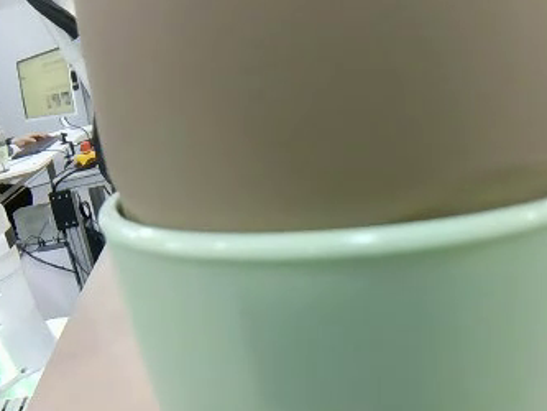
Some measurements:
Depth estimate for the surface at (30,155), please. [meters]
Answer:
About 2.632 metres from the camera.
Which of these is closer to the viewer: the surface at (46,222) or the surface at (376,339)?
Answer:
The surface at (376,339), I think.
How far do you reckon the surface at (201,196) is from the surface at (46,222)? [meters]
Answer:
~2.717 metres
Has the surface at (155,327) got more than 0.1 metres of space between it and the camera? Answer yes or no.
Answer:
No.
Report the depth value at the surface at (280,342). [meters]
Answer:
Close to 0.063 metres.
